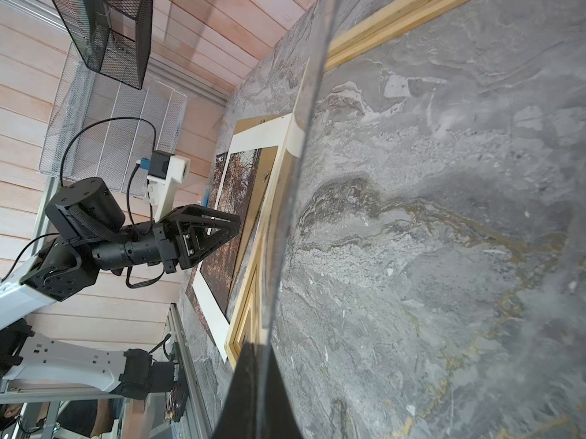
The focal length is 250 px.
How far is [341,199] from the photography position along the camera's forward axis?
0.273m

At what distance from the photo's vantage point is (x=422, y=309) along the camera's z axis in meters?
0.188

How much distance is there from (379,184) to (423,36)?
0.128 m

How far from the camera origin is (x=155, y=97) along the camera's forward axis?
0.644 m

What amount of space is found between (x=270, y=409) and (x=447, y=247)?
165 millimetres

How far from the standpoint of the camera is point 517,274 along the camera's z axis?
155 mm

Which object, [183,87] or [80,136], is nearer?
[80,136]

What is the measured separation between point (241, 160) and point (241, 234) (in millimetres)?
178

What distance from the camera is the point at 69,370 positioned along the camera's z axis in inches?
16.01

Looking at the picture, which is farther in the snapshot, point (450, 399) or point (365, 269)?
point (365, 269)

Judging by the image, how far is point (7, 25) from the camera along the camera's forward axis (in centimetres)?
53.2

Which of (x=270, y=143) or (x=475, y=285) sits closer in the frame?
(x=475, y=285)

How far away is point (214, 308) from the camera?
19.23 inches

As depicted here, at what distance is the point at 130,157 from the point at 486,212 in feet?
2.485

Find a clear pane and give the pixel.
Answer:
(286, 198)

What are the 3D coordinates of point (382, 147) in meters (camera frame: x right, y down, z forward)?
(0.081, -0.064, 0.246)

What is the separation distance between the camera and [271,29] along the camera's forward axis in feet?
1.688

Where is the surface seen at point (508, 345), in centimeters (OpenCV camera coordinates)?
(11.2, 6.2, 15.2)
